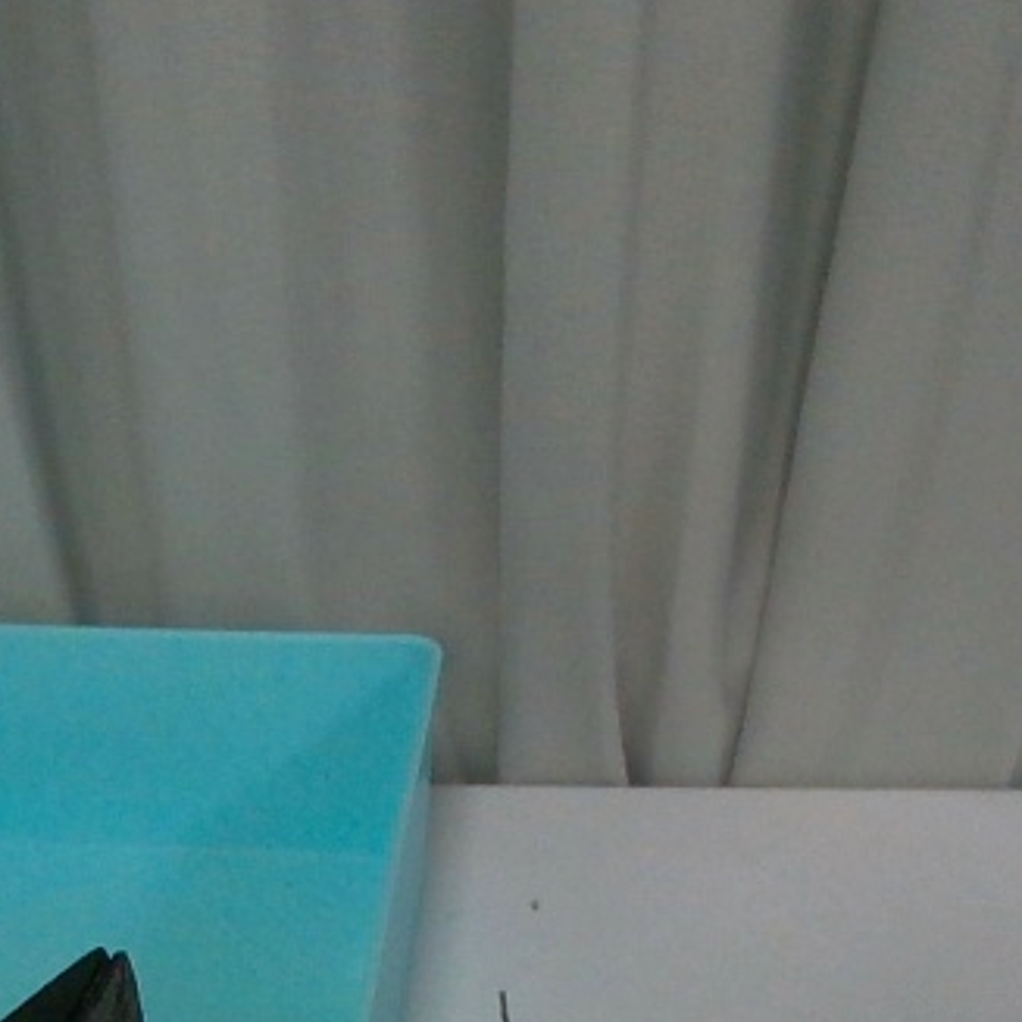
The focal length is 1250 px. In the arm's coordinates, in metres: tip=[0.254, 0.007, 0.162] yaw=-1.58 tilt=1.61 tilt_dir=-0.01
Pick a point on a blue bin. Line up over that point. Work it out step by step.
Blue bin: pixel (129, 648)
Where the gripper would land: below the picture
Error right in the picture ≈ -0.148 m
Error up in the picture ≈ 0.357 m
Picture right, in the arm's axes = (cos(yaw), sin(yaw)) = (cos(-1.58), sin(-1.58)) = (-0.009, -1.000)
Picture up, in the arm's axes = (-sin(yaw), cos(yaw)) = (1.000, -0.009)
Move = error right × picture right + error up × picture up = -0.148 × (-0.009, -1.000) + 0.357 × (1.000, -0.009) = (0.358, 0.145) m
Target = tip + move = (0.254, 0.007) + (0.358, 0.145) = (0.612, 0.152) m
Length of the move = √(0.358² + 0.145²) = 0.386 m
Lined up to begin with (within 0.02 m)? 0.386 ≥ 0.02, so no
